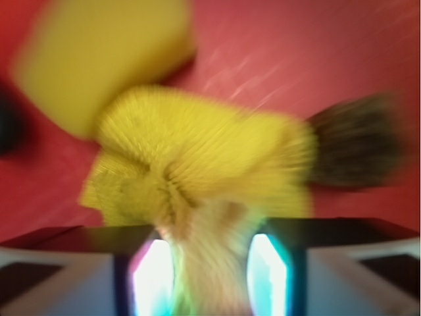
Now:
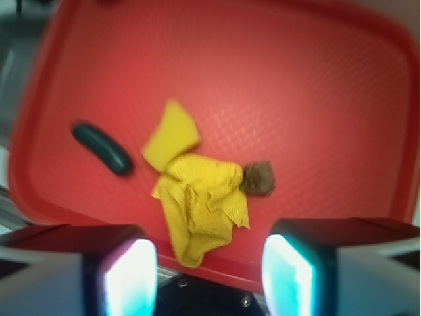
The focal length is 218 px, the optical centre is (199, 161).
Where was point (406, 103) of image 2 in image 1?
out of view
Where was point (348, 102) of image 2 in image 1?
out of view
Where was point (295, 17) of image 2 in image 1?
out of view
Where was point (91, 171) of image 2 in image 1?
out of view
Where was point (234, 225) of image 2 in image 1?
hidden
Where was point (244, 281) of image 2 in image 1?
out of view
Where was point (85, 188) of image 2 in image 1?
out of view
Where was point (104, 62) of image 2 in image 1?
out of view
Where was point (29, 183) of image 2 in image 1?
out of view
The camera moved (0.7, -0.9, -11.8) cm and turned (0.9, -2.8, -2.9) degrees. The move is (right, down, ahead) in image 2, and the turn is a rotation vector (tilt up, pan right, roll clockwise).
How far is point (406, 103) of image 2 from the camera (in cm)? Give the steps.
In image 1: out of view, so can't triangulate
Estimated depth ≈ 21.3 cm
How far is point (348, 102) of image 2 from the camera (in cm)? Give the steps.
In image 1: out of view, so can't triangulate
Estimated depth ≈ 21.8 cm
